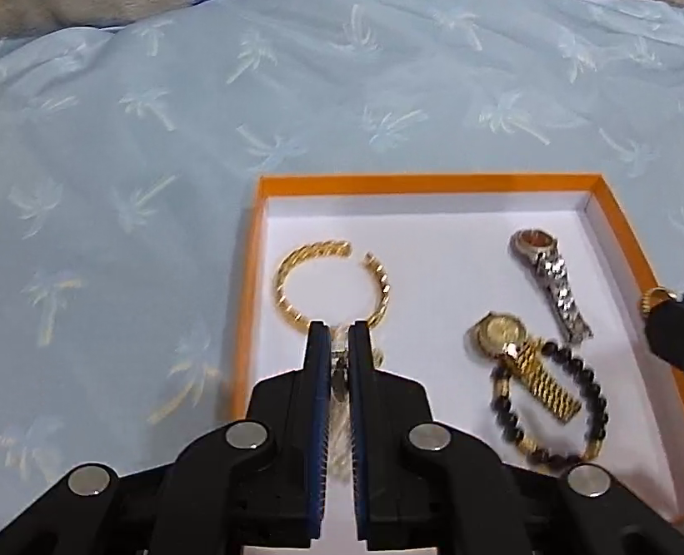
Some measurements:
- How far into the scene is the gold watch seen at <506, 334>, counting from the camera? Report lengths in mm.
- Depth: 233 millimeters.
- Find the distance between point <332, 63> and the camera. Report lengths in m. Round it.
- Around 0.36 meters.
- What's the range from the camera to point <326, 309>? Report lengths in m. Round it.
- Point <326, 309> sits about 0.26 meters away.
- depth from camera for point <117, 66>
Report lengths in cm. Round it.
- About 36 centimeters.
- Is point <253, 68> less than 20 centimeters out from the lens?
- No.
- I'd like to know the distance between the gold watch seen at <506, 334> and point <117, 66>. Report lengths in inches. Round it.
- 14 inches
